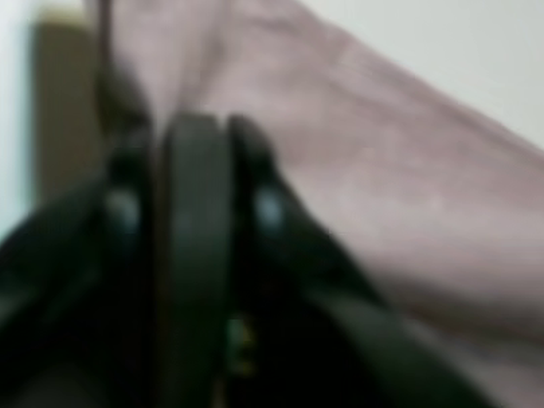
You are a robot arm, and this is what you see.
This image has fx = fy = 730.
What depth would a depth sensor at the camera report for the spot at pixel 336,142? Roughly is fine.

roughly 0.16 m

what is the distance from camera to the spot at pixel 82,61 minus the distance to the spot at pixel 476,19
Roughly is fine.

roughly -0.04 m

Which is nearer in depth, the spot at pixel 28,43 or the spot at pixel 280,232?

the spot at pixel 280,232

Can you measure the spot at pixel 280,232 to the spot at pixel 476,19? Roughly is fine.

roughly 0.12 m

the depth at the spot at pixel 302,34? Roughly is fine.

roughly 0.16 m

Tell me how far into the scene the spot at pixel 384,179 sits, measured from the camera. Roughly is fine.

roughly 0.17 m

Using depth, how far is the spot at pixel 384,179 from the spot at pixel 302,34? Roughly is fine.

roughly 0.04 m

